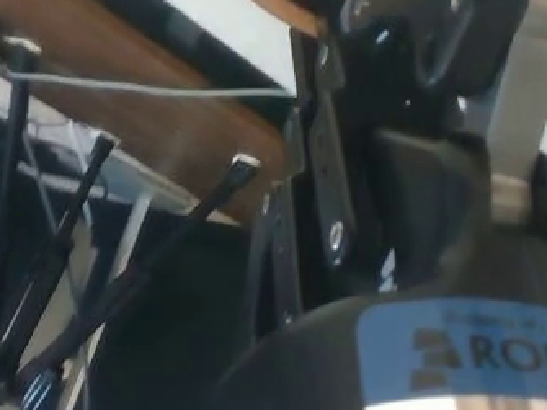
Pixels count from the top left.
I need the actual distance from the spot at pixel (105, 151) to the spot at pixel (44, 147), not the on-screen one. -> about 0.34 meters
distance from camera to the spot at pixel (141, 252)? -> about 1.52 meters
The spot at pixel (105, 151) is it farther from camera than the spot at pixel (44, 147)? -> no
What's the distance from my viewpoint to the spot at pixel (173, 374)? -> about 1.54 meters
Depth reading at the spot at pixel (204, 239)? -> about 1.49 meters
